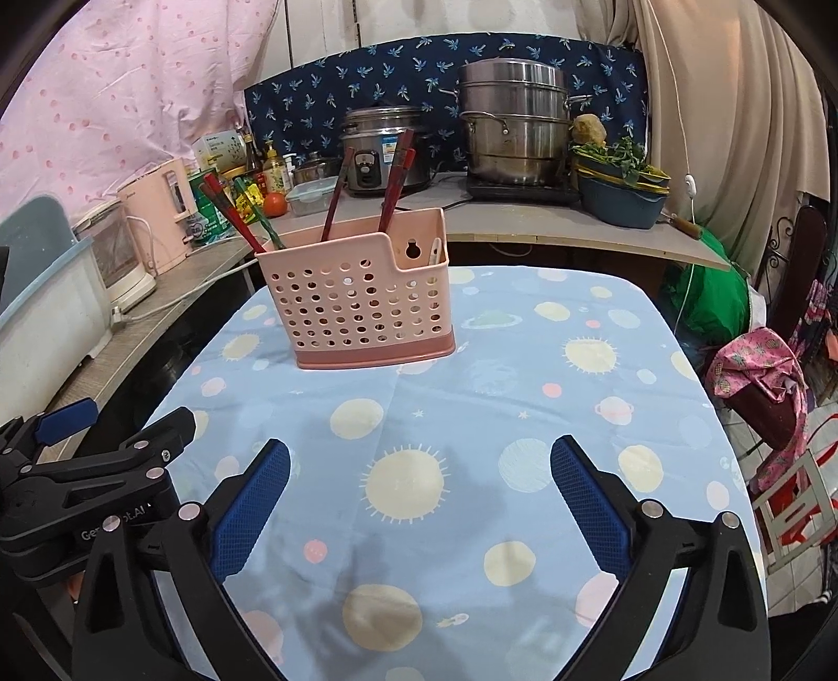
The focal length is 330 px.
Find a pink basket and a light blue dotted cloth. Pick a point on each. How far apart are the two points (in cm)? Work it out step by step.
Pink basket: at (356, 304), depth ≈ 31.4 cm
Light blue dotted cloth: at (420, 547), depth ≈ 20.0 cm
Difference across the image ≈ 19.6 cm
Depth difference = 31.4 − 20.0 = 11.4 cm
Total distance = √(difference across the image² + depth difference²) = √(19.6² + 11.4²) = 22.7 cm
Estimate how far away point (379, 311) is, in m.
0.315
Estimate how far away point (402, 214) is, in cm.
31.1
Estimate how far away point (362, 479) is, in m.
0.248
